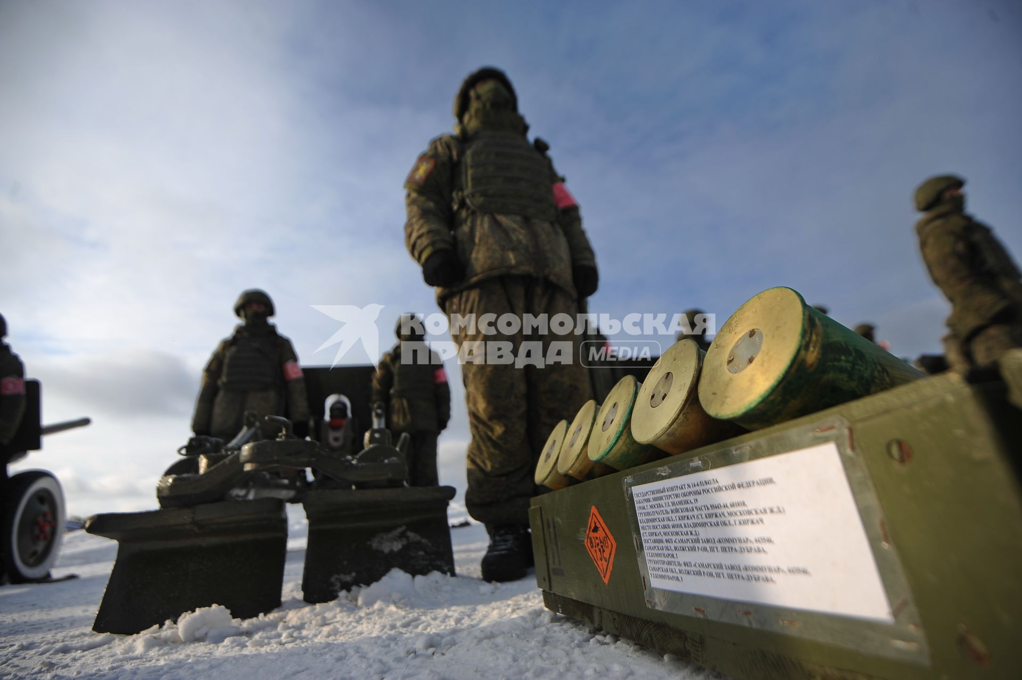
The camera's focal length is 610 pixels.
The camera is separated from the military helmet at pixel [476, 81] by 2600 millimeters.
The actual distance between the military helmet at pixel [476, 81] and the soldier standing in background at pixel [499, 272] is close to 1054 millimeters.
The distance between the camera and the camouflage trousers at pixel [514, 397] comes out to 1980 millimeters.
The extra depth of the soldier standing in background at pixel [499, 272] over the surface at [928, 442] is 1381 millimeters.
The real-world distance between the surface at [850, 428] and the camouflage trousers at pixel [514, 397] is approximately 1336 millimeters.
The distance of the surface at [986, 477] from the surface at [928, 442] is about 58 millimeters.
